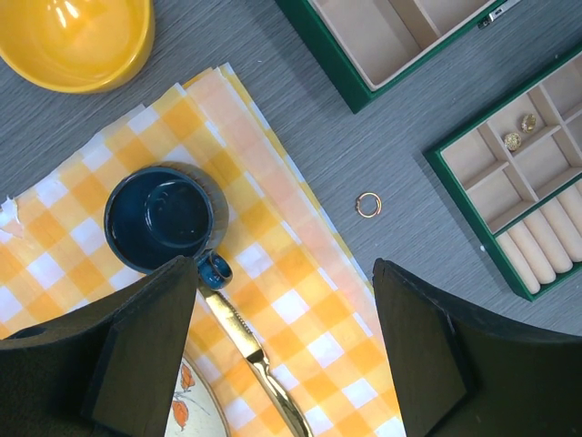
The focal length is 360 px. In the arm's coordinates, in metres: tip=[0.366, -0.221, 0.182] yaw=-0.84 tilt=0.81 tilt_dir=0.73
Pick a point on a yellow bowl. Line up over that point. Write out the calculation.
Yellow bowl: pixel (67, 45)
Spot straight below the gripper: (285, 229)
Error right in the picture ~ -0.168 m
Error up in the picture ~ 0.144 m
Picture right, in the arm's axes = (cos(yaw), sin(yaw)) = (cos(-0.84), sin(-0.84)) = (0.667, -0.745)
Picture up, in the arm's axes = (-sin(yaw), cos(yaw)) = (0.745, 0.667)
Move = error right * picture right + error up * picture up = -0.168 * (0.667, -0.745) + 0.144 * (0.745, 0.667) = (-0.005, 0.221) m
New position = tip + move = (0.366, -0.221) + (-0.005, 0.221) = (0.361, 0.000) m
Length of the move = sqrt((-0.005)**2 + 0.221**2) = 0.221 m
Lined up before the move (within 0.02 m)? 0.221 >= 0.02, so no
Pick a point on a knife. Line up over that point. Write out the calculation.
Knife: pixel (231, 322)
Spot straight below the gripper: (285, 229)
Error right in the picture ~ -0.048 m
Error up in the picture ~ -0.083 m
Picture right, in the arm's axes = (cos(yaw), sin(yaw)) = (cos(-0.84), sin(-0.84)) = (0.667, -0.745)
Picture up, in the arm's axes = (-sin(yaw), cos(yaw)) = (0.745, 0.667)
Move = error right * picture right + error up * picture up = -0.048 * (0.667, -0.745) + (-0.083) * (0.745, 0.667) = (-0.094, -0.020) m
New position = tip + move = (0.366, -0.221) + (-0.094, -0.020) = (0.272, -0.241) m
Length of the move = sqrt((-0.094)**2 + (-0.020)**2) = 0.096 m
Lined up before the move (within 0.02 m)? 0.096 >= 0.02, so no
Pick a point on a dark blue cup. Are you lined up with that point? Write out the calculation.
Dark blue cup: pixel (166, 211)
Spot straight below the gripper: (285, 229)
Error right in the picture ~ -0.101 m
Error up in the picture ~ 0.015 m
Picture right, in the arm's axes = (cos(yaw), sin(yaw)) = (cos(-0.84), sin(-0.84)) = (0.667, -0.745)
Picture up, in the arm's axes = (-sin(yaw), cos(yaw)) = (0.745, 0.667)
Move = error right * picture right + error up * picture up = -0.101 * (0.667, -0.745) + 0.015 * (0.745, 0.667) = (-0.056, 0.085) m
New position = tip + move = (0.366, -0.221) + (-0.056, 0.085) = (0.310, -0.136) m
Length of the move = sqrt((-0.056)**2 + 0.085**2) = 0.102 m
Lined up (within 0.02 m)? 0.102 >= 0.02, so no
